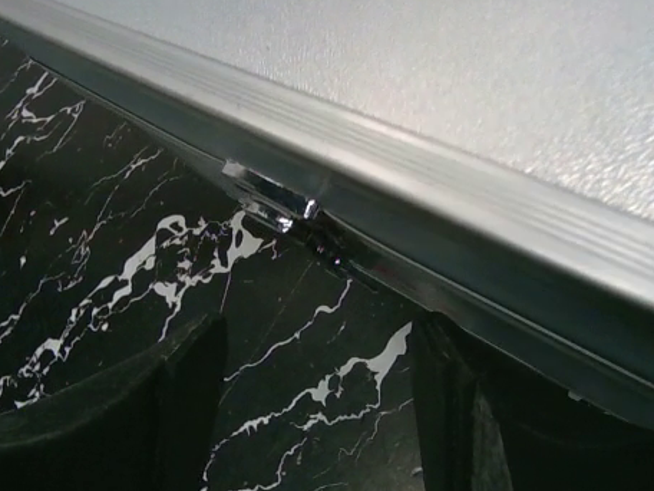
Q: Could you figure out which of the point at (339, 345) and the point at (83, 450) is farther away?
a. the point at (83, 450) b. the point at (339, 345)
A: b
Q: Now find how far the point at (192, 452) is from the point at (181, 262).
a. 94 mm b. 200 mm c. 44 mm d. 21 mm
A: b
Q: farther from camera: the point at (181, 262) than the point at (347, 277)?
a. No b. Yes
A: b
